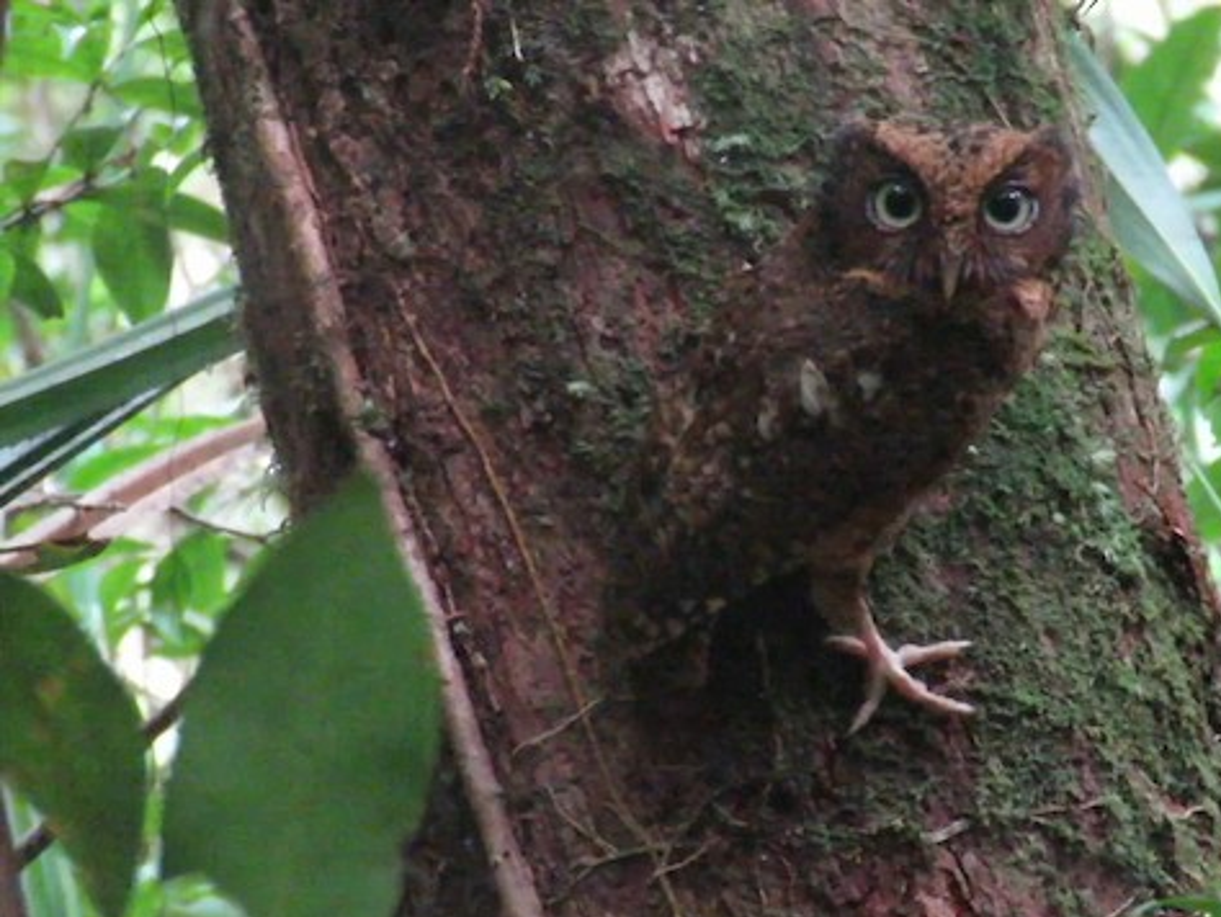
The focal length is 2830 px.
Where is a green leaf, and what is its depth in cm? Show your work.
Pixel: (1145, 191)
Opposite edges: (1070, 34), (1206, 312)
Apparent span = sqrt((1206 - 1070)^2 + (312 - 34)^2) = 309 px
Real span ≈ 11.0 cm
Distance from the camera = focal length * real span / apparent span = 2830 * 11.0 / 309 = 100.7 cm
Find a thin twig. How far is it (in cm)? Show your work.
Pixel: (45, 833)
Opposite edges: (1, 907), (181, 699)
Apparent span = sqrt((181 - 1)^2 + (907 - 699)^2) = 275 px
Real span ≈ 7.9 cm
Distance from the camera = focal length * real span / apparent span = 2830 * 7.9 / 275 = 81.3 cm
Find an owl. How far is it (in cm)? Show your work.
Pixel: (853, 379)
Opposite edges: (683, 632), (1003, 132)
Apparent span = sqrt((1003 - 683)^2 + (632 - 132)^2) = 594 px
Real span ≈ 16.5 cm
Distance from the camera = focal length * real span / apparent span = 2830 * 16.5 / 594 = 78.6 cm
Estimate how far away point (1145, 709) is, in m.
0.88
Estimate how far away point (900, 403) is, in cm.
78.4
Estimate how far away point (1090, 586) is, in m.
0.89
